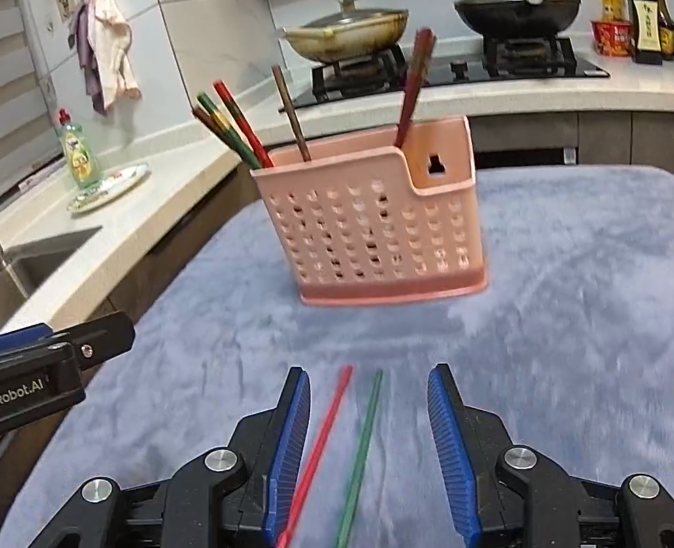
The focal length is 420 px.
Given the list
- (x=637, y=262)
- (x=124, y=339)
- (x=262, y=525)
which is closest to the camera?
(x=262, y=525)

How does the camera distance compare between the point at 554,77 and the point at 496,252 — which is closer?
the point at 496,252

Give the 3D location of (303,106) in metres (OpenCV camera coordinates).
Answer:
(-0.081, -0.386, 0.921)

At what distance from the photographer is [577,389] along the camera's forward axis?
249 mm

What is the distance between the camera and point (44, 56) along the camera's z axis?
866 mm

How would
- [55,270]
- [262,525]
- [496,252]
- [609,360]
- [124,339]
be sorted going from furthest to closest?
[55,270] → [496,252] → [609,360] → [124,339] → [262,525]

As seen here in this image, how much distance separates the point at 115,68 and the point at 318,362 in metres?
0.885

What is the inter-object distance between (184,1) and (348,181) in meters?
0.852

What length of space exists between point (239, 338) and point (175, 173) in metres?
0.473

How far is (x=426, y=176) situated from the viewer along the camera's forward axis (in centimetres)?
36.8

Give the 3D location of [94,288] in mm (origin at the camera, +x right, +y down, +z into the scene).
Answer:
(-317, 19, 485)

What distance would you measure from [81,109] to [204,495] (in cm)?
122.2

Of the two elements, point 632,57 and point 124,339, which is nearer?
point 124,339

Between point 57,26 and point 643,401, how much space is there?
136.0cm

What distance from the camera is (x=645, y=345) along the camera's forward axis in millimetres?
253

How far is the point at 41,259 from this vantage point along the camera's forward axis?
0.686 m

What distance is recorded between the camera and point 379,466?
254 mm

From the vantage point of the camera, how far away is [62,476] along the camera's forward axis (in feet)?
1.004

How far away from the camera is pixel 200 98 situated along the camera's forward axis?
31.6 centimetres

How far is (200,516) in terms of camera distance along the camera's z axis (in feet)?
0.207

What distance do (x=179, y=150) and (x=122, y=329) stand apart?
85.4 centimetres

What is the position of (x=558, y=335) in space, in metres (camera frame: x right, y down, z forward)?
(0.171, 0.048, 0.293)

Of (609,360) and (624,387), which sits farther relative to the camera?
(609,360)
